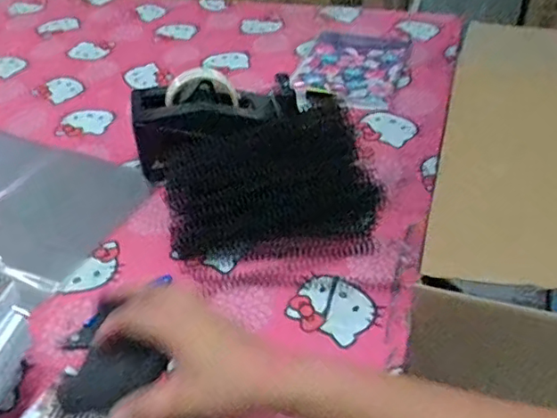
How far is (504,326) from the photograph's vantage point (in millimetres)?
542

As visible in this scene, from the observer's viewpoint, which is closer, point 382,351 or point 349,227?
point 382,351

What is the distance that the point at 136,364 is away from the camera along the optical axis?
1.250 feet

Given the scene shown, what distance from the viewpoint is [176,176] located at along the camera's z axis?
0.68 m

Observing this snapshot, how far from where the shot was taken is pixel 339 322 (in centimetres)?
56.1

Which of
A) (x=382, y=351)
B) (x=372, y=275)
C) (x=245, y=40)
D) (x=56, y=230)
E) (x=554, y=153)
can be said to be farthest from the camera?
(x=245, y=40)

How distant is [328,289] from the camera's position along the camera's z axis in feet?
1.92

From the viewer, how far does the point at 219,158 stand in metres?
0.69

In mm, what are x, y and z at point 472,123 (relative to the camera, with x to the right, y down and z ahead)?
(313, -138, 969)

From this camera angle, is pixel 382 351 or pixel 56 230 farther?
pixel 56 230

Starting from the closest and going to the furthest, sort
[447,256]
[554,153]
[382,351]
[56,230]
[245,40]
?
[382,351] → [56,230] → [554,153] → [245,40] → [447,256]

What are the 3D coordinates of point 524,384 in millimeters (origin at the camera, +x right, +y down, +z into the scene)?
(248, 178, 603)

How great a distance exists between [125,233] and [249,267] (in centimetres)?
15.5

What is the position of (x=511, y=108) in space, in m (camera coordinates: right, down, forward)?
(0.324, -0.140, 0.842)

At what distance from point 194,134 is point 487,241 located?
0.66 meters

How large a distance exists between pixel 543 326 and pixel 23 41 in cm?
99.0

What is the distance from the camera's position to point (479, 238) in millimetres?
1127

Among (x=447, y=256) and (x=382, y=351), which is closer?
(x=382, y=351)

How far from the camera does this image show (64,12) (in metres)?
1.19

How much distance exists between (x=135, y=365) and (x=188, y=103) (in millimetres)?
381

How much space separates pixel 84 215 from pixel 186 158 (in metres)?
0.14

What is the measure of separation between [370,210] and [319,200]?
0.06m

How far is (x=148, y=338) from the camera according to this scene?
38.2cm
